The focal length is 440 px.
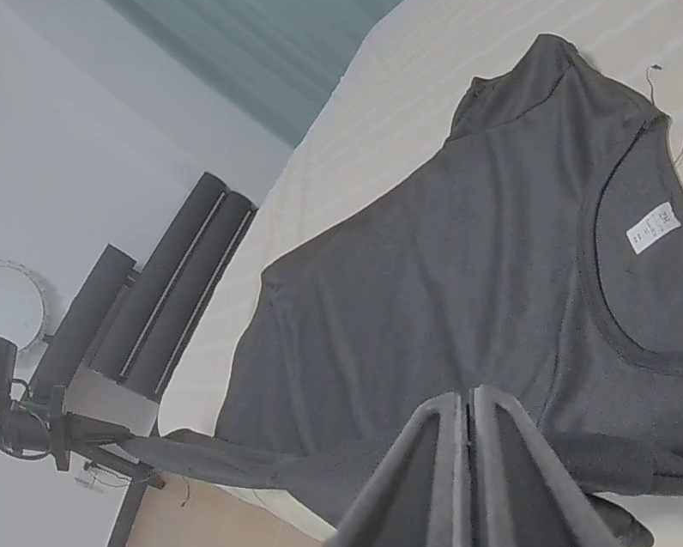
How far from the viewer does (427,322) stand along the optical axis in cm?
35.6

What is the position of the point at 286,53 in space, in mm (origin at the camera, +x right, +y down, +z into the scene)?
(-336, -1137, 2201)

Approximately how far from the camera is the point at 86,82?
2.273 metres

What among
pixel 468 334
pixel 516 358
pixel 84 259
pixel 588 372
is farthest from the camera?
pixel 84 259

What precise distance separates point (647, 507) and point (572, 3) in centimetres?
51.9

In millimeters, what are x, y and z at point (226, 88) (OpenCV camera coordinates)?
(-746, -1084, 2592)

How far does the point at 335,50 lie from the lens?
80.74 inches

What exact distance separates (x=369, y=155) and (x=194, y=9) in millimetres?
2043

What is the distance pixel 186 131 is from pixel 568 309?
2648 mm

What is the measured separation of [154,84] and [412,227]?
8.288ft

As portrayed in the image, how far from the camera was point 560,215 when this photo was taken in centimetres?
28.1

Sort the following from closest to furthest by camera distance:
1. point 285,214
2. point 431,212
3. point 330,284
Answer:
point 431,212, point 330,284, point 285,214

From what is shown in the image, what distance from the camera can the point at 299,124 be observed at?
2700mm

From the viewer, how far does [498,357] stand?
273 mm

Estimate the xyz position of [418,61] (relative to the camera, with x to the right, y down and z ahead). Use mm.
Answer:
(140, -414, 799)

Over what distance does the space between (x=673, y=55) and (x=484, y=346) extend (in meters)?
0.265

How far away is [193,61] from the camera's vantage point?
2.479 meters

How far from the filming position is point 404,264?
0.431 m

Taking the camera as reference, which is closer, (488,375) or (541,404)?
(541,404)

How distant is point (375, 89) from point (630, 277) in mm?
845

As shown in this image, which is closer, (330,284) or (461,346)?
(461,346)

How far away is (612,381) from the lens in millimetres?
199

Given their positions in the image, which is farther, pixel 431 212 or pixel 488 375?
pixel 431 212
